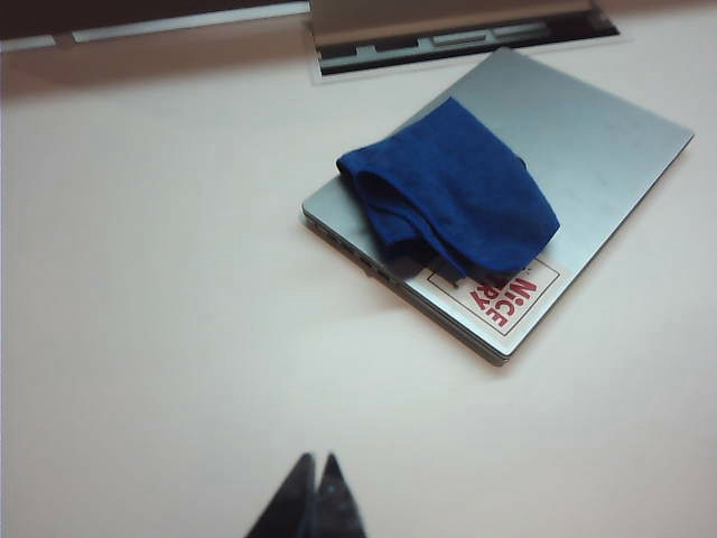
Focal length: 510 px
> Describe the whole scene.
A closed silver laptop lies at an angle on a pale tabletop, with a crumpled dark blue cloth on top of it. A sticker with red lettering, partly covered by the cloth, is near one corner of the lid. A rectangular opening is set into the table at the back, and the dark tip of a gripper shows at the bottom edge.
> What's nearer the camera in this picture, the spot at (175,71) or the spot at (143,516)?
the spot at (143,516)
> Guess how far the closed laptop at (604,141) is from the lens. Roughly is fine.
0.49 m
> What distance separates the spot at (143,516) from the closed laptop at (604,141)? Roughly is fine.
0.50 m
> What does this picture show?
It shows a folded blue cloth resting on a shut silver laptop on a light-coloured table.
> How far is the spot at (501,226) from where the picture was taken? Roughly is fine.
0.41 m
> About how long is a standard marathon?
About 42 kilometres (26 miles).
